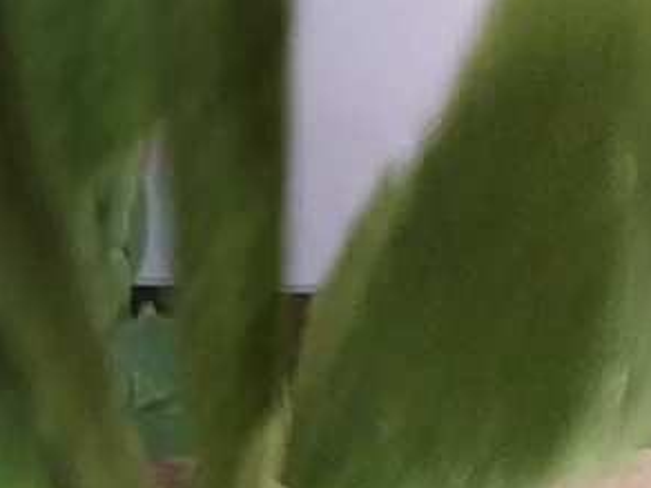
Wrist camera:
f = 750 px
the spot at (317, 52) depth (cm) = 43.1
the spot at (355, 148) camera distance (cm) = 48.7
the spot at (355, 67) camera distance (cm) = 44.4
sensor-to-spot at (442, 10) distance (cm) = 42.8
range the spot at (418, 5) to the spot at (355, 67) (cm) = 5.4
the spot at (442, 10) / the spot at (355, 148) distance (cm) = 10.8
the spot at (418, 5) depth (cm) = 42.3
